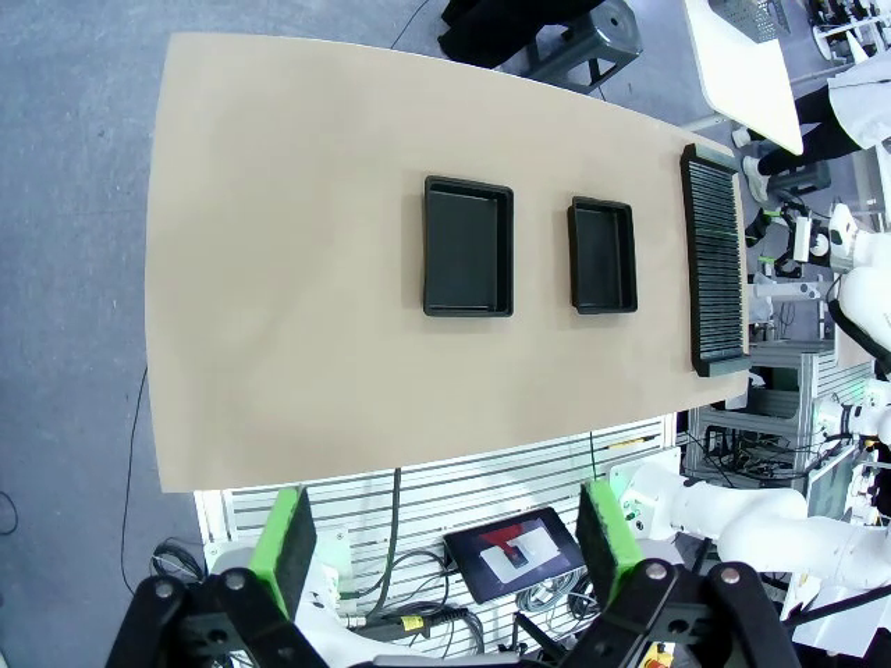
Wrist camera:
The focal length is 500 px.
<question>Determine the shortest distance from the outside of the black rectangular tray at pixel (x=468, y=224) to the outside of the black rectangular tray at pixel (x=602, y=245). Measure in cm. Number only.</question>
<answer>11.1</answer>
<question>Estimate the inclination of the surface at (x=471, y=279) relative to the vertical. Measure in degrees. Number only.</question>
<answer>89</answer>
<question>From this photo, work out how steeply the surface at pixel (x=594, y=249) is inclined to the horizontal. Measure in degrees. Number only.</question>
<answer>1</answer>
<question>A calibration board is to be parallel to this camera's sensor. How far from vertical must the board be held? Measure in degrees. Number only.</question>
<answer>63</answer>
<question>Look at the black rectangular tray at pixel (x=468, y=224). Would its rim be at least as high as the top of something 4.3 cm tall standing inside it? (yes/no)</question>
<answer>no</answer>
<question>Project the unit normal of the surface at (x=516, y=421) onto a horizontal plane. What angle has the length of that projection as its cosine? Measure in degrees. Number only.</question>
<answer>90</answer>
